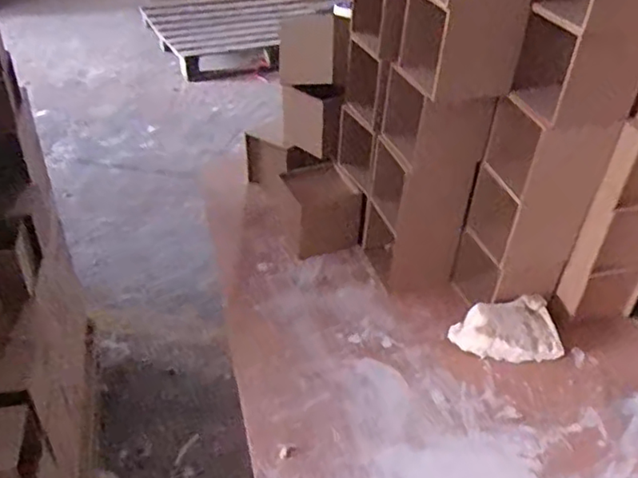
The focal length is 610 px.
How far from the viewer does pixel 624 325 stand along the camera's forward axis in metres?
0.927

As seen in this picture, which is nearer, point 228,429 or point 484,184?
point 484,184

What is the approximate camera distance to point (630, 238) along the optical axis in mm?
822

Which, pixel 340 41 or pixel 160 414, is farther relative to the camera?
pixel 160 414

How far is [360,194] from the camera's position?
102.3 centimetres

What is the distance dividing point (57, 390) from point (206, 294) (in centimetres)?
84.2

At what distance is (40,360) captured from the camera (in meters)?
1.291

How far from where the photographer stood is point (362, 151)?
3.275 ft

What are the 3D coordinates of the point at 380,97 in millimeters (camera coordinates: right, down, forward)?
(89, -207, 891)

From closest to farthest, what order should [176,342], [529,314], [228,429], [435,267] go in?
1. [529,314]
2. [435,267]
3. [228,429]
4. [176,342]

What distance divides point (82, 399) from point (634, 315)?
1.232 metres

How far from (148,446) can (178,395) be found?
0.767 feet

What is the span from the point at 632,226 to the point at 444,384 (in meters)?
0.325

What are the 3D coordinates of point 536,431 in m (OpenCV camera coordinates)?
(0.275, 0.243, 0.772)

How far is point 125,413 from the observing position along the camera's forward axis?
1.703 metres

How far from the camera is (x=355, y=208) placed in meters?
1.043

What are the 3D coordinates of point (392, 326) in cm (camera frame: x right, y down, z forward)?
(11.2, 13.2, 92.3)

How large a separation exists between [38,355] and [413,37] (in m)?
0.995

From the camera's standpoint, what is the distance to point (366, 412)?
2.609ft

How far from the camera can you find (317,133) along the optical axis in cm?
112.6

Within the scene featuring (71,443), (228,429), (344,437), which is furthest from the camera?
(228,429)

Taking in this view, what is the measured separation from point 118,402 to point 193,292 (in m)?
0.575

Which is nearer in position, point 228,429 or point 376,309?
point 376,309
